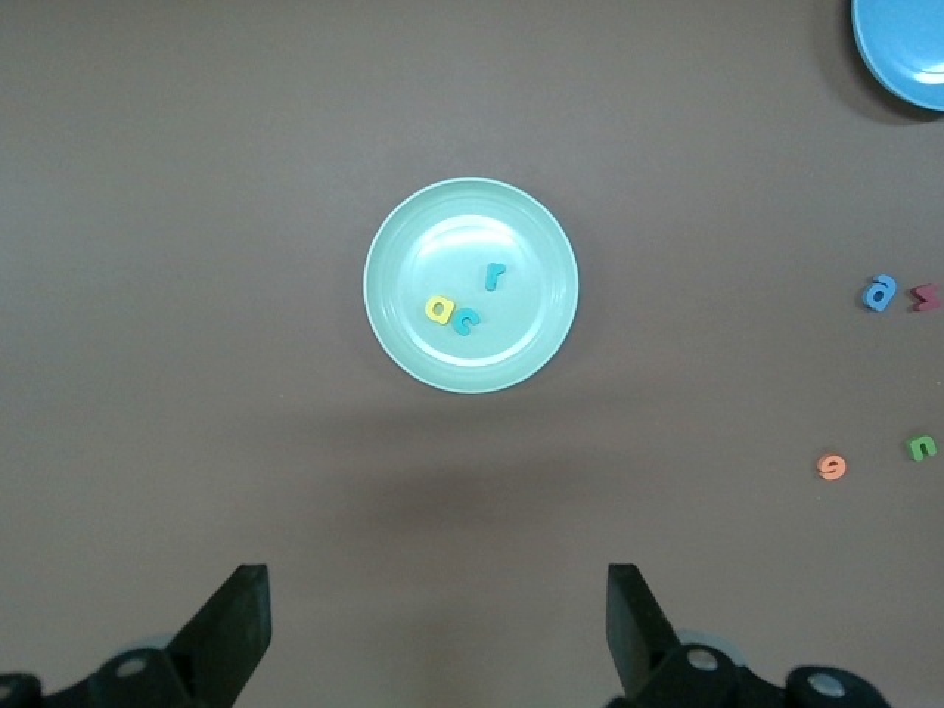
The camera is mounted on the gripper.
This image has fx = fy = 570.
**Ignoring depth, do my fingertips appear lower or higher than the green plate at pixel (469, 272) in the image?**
Lower

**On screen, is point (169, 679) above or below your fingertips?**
Below

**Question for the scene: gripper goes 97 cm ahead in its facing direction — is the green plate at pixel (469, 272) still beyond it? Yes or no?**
No

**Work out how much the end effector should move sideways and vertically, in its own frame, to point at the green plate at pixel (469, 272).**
0.3 cm right, then 11.2 cm up

